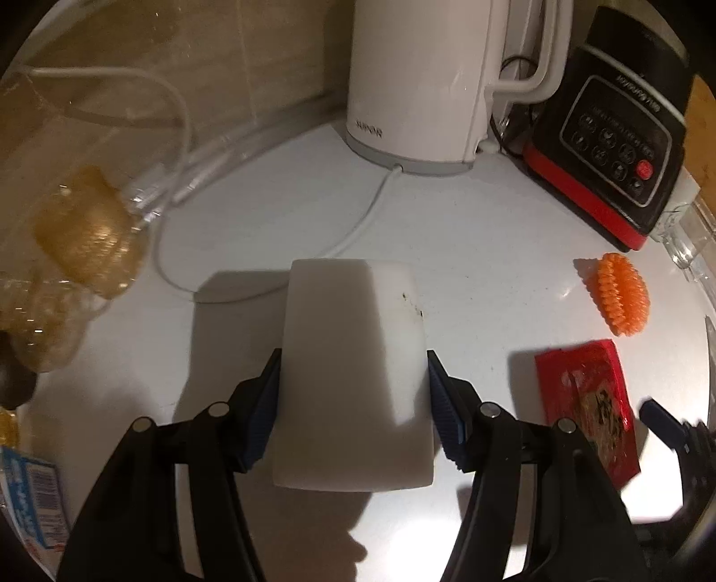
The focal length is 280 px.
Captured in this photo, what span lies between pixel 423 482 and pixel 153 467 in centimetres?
8.9

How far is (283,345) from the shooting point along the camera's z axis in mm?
107

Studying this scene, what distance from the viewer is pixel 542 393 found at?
0.13 metres

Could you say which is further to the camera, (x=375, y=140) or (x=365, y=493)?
(x=375, y=140)

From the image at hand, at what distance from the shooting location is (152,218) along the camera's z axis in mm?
195

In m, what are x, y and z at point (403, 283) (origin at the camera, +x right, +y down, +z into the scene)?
(0.022, -0.004, 0.122)

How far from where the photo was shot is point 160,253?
0.18 meters

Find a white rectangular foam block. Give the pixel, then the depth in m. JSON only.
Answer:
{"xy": [354, 376], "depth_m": 0.102}

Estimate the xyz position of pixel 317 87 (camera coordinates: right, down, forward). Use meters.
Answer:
(-0.043, -0.250, 0.270)

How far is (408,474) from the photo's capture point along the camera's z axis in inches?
3.29

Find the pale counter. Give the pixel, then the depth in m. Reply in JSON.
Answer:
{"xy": [470, 233], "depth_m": 0.197}

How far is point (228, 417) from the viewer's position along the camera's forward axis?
0.07 m

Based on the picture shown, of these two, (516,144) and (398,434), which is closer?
(398,434)

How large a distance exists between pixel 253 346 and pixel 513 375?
15.2 cm

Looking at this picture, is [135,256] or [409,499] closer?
[409,499]

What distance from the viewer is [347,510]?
0.10 metres

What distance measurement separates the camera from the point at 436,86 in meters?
0.17

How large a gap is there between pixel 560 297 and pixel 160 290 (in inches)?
11.68

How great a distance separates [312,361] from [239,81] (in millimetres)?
265
